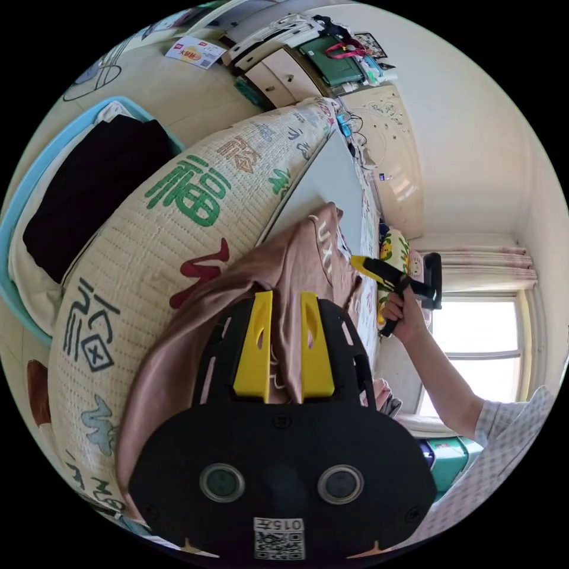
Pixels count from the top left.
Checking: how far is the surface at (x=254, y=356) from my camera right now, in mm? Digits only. 74
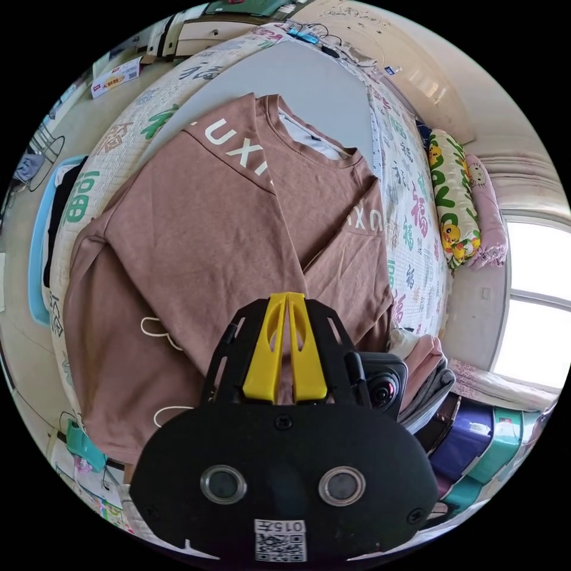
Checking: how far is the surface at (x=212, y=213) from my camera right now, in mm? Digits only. 157
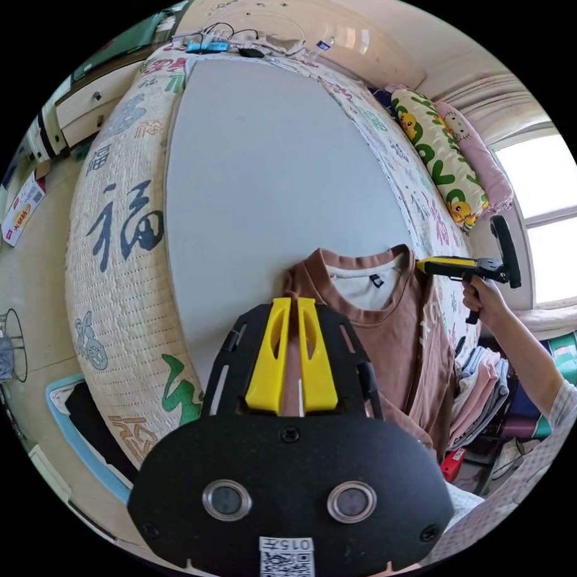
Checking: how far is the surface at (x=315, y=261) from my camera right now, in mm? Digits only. 159
